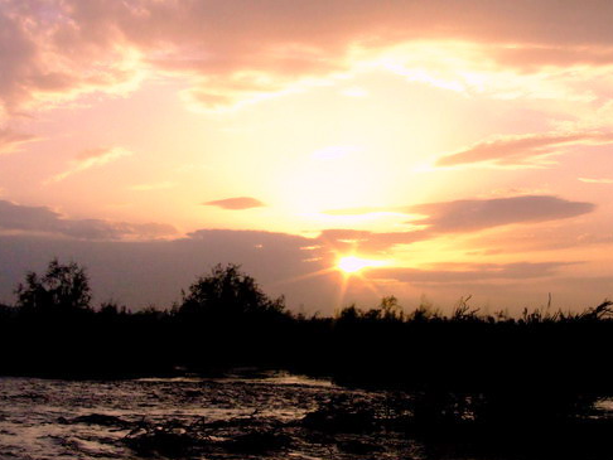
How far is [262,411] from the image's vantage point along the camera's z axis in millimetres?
17663

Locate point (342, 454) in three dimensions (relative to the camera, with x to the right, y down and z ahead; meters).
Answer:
(0.59, 3.70, 12.80)

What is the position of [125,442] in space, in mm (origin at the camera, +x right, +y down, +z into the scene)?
(-3010, 3547, 12912)

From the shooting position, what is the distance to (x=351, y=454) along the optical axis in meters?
12.8

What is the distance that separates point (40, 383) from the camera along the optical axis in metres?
23.3

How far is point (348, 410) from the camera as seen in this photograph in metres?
16.2

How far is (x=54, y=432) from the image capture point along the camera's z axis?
13767mm

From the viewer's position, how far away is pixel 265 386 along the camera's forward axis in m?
23.4

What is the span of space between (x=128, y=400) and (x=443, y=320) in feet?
39.4

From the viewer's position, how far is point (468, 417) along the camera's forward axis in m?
16.6

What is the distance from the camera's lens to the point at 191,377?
26.6 m

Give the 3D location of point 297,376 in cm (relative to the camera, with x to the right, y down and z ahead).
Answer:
(-34, 522, 2790)

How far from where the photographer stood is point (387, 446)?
13757 mm
